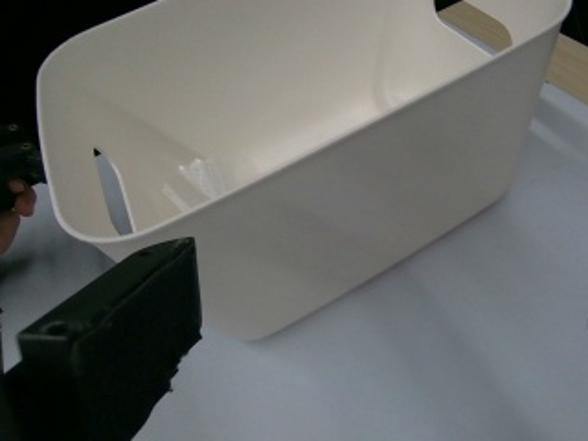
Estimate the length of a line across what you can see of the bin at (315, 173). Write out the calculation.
Real span ≈ 26.1 cm
Edges: (46, 169), (515, 169)
Span in the image = 515 − 46 = 469 px
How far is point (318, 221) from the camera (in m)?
0.193
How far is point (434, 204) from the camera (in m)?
0.244
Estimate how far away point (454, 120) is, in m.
0.192
